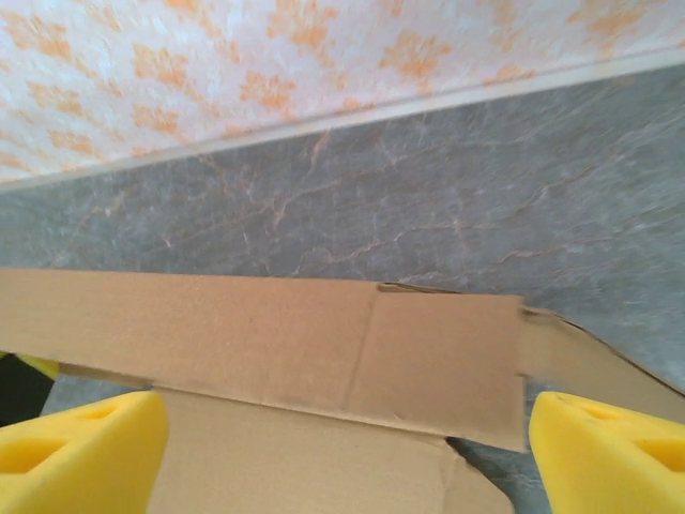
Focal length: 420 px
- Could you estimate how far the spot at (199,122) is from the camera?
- 17.8 inches
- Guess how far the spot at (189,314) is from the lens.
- 7.0 inches
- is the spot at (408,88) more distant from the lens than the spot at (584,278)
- yes
